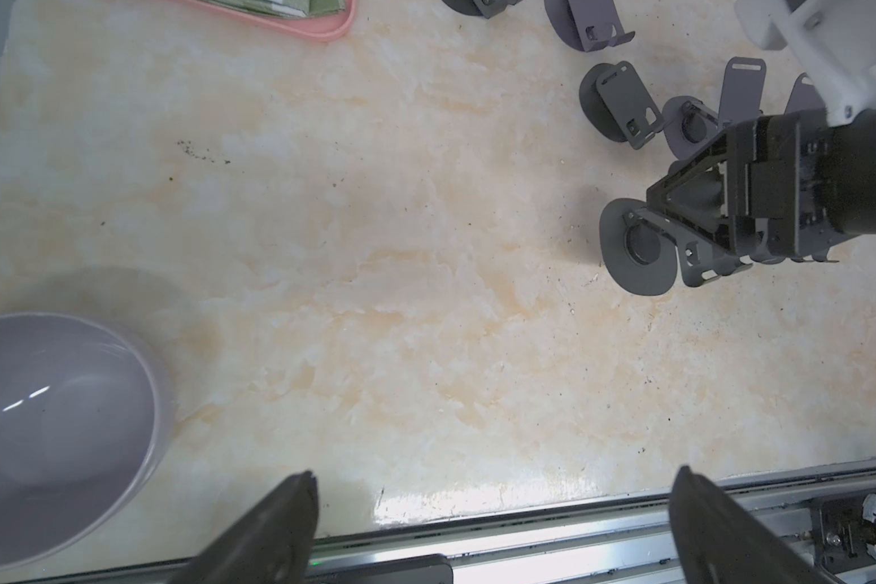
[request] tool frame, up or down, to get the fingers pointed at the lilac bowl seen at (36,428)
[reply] down
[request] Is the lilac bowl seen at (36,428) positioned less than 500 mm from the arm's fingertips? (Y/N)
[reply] Y
